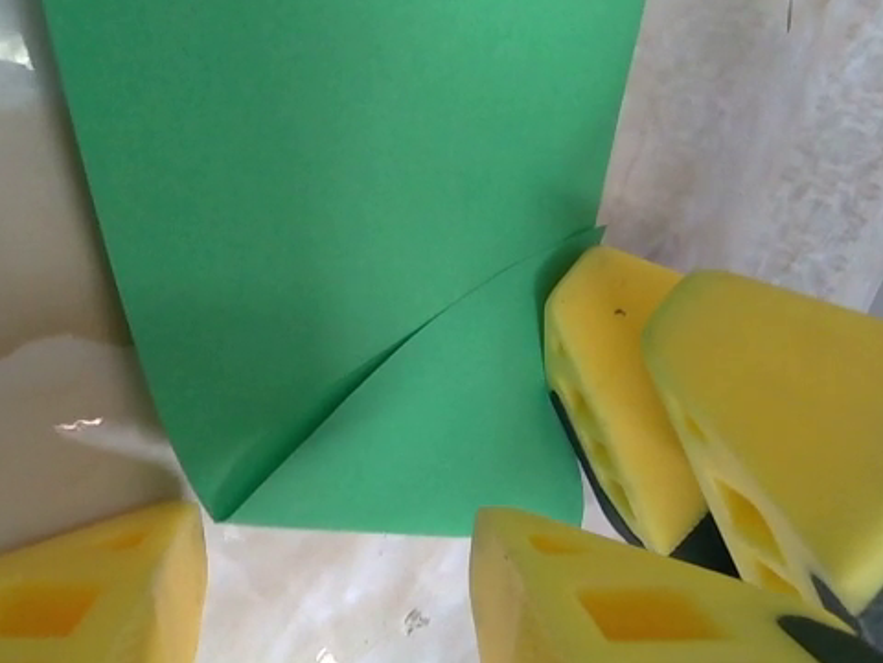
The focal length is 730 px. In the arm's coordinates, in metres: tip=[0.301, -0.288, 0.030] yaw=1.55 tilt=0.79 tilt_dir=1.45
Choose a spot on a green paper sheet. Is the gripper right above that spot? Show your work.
Green paper sheet: at (343, 46)
Where the gripper would land: (274, 486)
Offset right in the image ≈ 0.014 m
Offset up in the image ≈ 0.058 m
Image right, in the arm's axes = (cos(yaw), sin(yaw)) = (cos(1.55), sin(1.55)) = (0.021, 1.000)
Image up, in the arm's axes = (-sin(yaw), cos(yaw)) = (-1.000, 0.021)
Move = offset right * image right + offset up * image up = 0.014 * (0.021, 1.000) + 0.058 * (-1.000, 0.021) = (-0.058, 0.015) m
Target = tip + move = (0.301, -0.288) + (-0.058, 0.015) = (0.243, -0.273) m
Distance to move = sqrt((-0.058)^2 + 0.015^2) = 0.060 m
Lined up (within 0.02 m)? 0.060 >= 0.02, so no
